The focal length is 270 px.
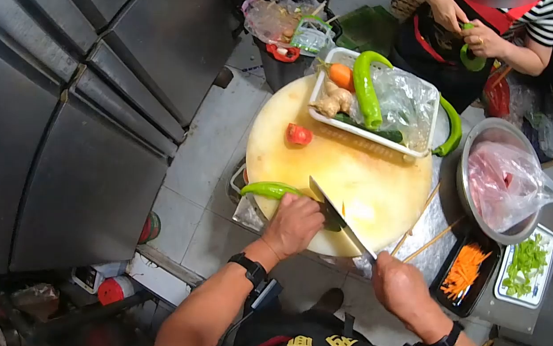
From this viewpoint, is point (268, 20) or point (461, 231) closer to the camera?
point (461, 231)

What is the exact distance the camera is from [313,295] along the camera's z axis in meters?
1.19

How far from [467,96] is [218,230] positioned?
129.3 centimetres

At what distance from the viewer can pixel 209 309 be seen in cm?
34.4

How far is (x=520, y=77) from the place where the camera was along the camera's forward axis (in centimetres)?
143.8

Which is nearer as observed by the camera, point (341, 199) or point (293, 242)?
point (293, 242)

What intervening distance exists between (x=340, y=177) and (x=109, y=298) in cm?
115.4

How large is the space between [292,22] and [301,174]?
0.84 meters

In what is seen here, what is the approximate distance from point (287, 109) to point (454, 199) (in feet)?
1.52

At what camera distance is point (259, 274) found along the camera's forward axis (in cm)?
43.4

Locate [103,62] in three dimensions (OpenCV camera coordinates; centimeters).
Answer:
(-49.0, -31.6, 60.8)

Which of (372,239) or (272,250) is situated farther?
(372,239)

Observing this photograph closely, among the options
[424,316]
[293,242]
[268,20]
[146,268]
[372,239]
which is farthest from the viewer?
[146,268]

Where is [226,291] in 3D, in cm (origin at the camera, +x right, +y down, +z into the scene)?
(-7.9, 17.8, 38.2)

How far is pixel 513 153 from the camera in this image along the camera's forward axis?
1.524ft

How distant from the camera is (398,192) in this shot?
54.1 cm

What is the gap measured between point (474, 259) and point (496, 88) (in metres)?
1.57

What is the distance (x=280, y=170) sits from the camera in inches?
22.22

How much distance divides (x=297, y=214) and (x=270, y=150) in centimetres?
16.2

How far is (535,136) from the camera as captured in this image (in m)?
1.28

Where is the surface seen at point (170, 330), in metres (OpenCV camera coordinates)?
(-0.142, 0.196, 0.287)

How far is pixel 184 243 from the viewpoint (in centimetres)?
137.3

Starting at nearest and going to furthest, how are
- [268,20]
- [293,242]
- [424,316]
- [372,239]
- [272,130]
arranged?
[424,316], [293,242], [372,239], [272,130], [268,20]
